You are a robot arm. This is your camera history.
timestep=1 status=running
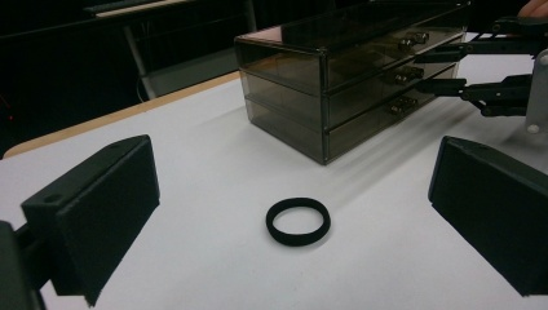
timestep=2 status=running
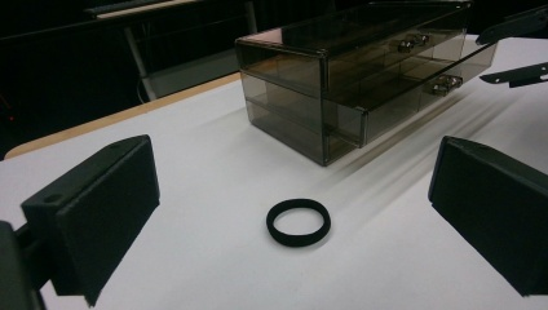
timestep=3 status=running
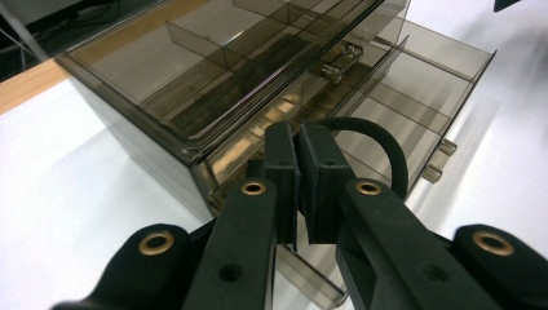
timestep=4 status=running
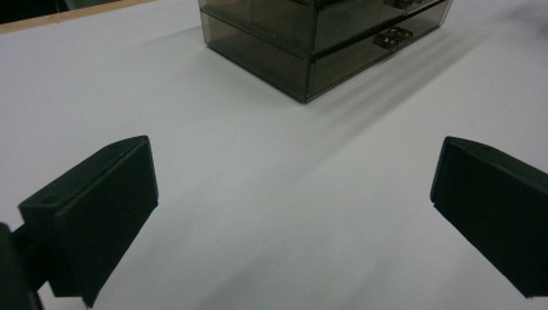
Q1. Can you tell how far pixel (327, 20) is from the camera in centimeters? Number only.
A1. 17.5

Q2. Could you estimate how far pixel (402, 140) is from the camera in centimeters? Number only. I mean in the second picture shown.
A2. 28.6

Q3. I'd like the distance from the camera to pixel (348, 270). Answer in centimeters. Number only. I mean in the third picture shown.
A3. 7.5

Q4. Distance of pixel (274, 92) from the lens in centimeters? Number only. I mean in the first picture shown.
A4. 27.7

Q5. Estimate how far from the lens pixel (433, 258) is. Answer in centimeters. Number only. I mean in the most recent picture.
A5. 12.6

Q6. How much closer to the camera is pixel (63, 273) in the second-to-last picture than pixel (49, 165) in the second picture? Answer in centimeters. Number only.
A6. 13.7

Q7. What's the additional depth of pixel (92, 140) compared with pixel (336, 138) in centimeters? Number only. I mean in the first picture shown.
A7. 11.1

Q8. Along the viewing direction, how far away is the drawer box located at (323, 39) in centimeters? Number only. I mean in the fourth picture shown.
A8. 18.1

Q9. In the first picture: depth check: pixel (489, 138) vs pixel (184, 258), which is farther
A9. pixel (489, 138)

